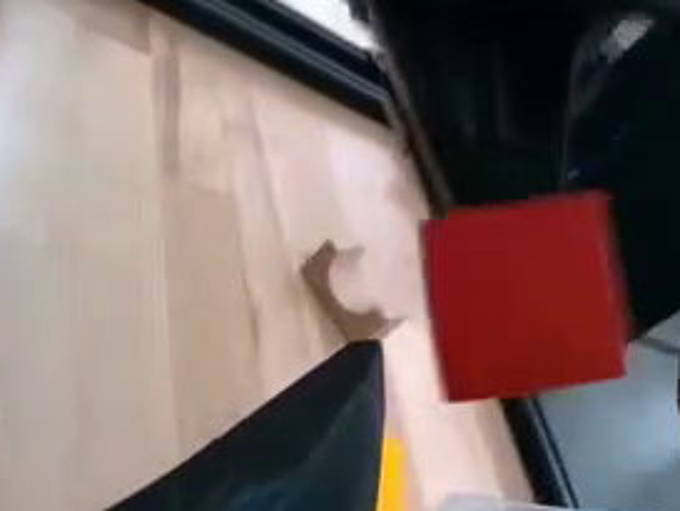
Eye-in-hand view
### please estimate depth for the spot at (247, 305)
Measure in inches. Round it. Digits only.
17

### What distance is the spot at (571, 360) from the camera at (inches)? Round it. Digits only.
5

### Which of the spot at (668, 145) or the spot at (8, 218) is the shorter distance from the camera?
spot at (8, 218)

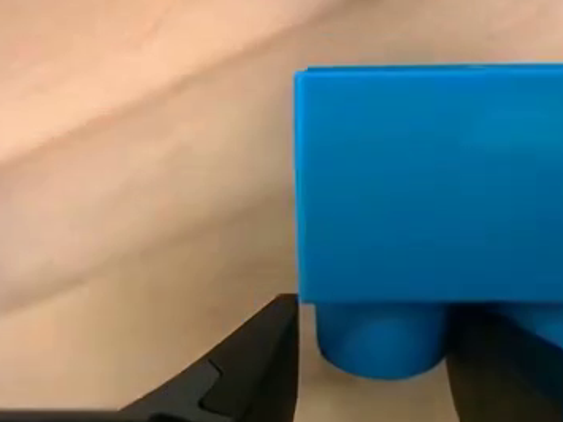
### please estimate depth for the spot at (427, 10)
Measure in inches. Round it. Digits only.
4

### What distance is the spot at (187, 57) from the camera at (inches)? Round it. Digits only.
4

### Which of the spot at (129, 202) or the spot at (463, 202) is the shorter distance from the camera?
spot at (463, 202)

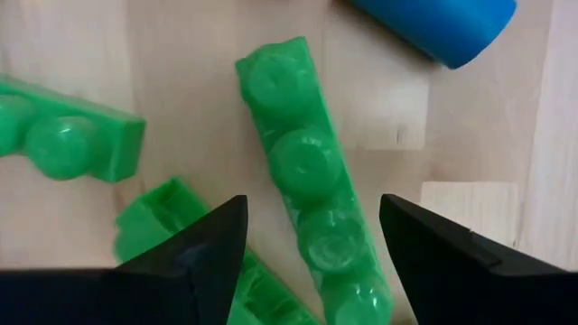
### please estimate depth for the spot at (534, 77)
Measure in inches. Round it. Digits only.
5

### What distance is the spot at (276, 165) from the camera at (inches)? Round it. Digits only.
4

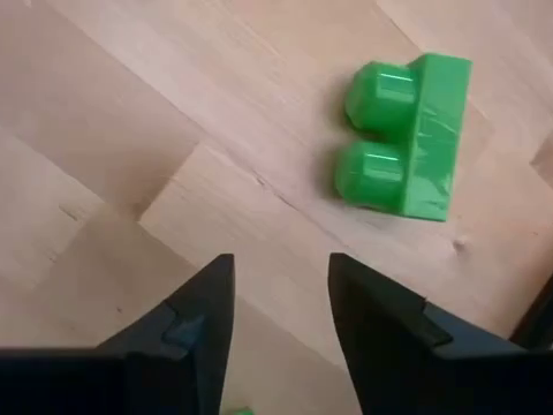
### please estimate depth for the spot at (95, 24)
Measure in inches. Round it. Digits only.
5

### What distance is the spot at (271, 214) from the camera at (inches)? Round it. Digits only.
6

